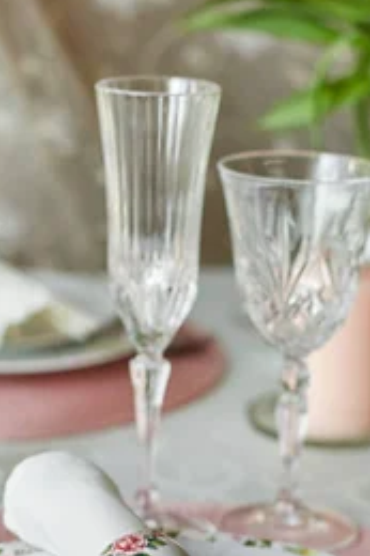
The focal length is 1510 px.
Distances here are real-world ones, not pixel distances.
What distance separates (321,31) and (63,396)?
39 centimetres

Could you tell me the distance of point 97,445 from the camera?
111 centimetres

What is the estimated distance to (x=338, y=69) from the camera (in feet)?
5.81

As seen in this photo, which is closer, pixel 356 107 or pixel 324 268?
pixel 324 268

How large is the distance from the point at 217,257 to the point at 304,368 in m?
0.90

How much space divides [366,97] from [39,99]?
0.51 metres

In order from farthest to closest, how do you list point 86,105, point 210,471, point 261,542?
1. point 86,105
2. point 210,471
3. point 261,542

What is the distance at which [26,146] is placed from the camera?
1.75 m

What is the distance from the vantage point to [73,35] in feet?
5.76

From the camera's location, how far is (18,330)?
126 cm

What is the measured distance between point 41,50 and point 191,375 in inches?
23.1

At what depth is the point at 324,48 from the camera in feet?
5.74

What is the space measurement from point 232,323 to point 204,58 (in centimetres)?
46

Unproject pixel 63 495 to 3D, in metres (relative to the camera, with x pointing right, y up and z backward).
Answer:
(-0.06, -0.11, -0.79)

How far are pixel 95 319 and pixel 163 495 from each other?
29cm

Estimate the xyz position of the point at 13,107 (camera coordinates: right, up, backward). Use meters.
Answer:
(-0.20, 0.19, -1.73)

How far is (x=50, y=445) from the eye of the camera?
1.11m

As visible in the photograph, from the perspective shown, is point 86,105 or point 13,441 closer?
point 13,441

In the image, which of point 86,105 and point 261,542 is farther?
point 86,105

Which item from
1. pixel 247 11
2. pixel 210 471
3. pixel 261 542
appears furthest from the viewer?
pixel 247 11

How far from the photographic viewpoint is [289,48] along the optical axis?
5.83ft

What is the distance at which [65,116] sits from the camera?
5.79ft

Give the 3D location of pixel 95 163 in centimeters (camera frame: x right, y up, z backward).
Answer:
(-11, 14, -180)
